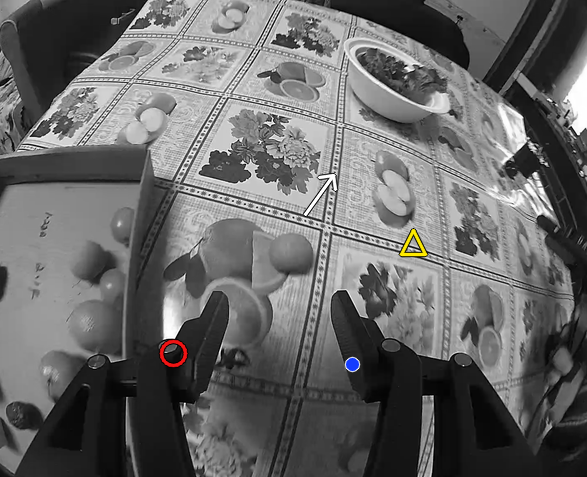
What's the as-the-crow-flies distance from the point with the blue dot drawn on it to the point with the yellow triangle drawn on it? 155 mm
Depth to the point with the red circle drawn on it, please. 69 mm
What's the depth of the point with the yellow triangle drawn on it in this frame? 205 mm
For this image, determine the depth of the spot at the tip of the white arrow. 214 mm
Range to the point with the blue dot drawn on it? 81 mm
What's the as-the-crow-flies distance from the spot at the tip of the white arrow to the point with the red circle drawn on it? 186 mm
